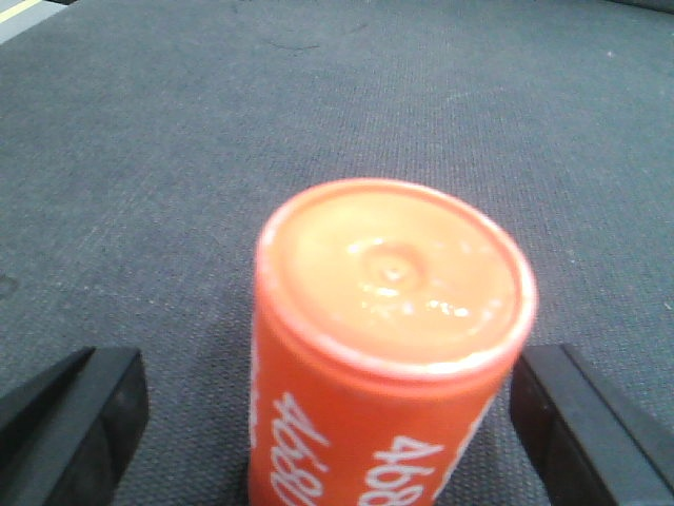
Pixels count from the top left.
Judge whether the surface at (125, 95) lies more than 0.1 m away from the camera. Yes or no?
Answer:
Yes
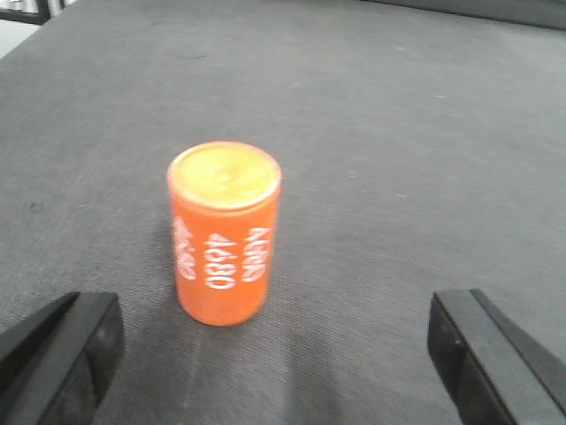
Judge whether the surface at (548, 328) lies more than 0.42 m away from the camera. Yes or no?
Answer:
No
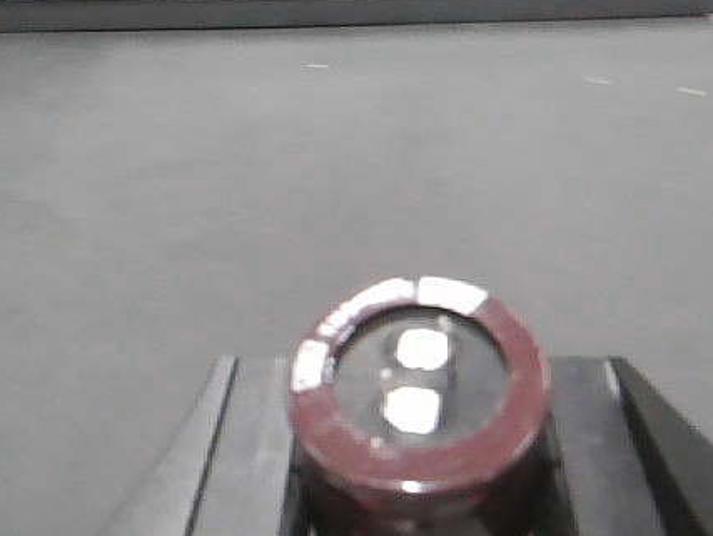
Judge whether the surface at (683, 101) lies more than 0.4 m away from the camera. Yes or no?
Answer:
Yes
